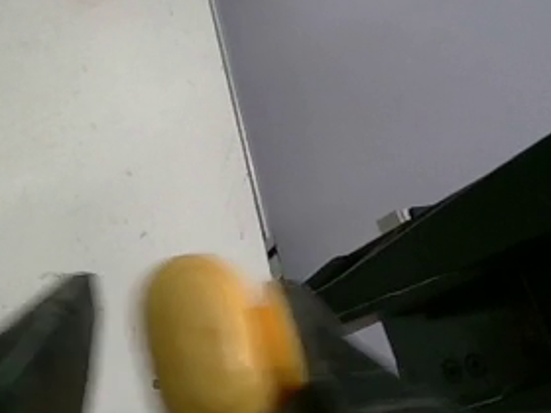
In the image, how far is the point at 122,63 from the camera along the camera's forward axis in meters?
0.441

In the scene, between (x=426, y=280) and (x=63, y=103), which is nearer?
(x=426, y=280)

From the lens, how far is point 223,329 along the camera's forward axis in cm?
10.2

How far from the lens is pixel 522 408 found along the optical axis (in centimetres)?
16.0

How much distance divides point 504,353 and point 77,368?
9.0cm

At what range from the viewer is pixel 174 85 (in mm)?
492

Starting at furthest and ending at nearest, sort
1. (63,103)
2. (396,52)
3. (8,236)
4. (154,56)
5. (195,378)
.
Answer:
(396,52)
(154,56)
(63,103)
(8,236)
(195,378)

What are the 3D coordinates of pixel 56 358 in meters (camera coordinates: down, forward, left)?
(0.022, 0.111, 0.032)

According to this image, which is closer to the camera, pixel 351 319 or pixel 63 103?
pixel 351 319

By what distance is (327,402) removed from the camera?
0.285ft

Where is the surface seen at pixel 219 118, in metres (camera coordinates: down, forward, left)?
(-0.062, 0.547, 0.040)

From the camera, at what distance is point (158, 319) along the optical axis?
10.5 centimetres

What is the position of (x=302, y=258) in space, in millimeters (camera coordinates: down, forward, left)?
(45, 669, -22)

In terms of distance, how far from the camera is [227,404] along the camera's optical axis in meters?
0.099

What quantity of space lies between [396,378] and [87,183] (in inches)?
13.02

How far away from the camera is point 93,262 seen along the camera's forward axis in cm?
40.5

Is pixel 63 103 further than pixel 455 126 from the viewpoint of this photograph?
No

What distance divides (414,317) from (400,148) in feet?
1.457

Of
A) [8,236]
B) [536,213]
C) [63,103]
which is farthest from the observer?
[63,103]

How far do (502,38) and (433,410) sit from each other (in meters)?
0.514

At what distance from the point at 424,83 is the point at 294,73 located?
0.333 ft

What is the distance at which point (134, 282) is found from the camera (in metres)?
0.437

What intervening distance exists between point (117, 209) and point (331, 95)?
0.247m
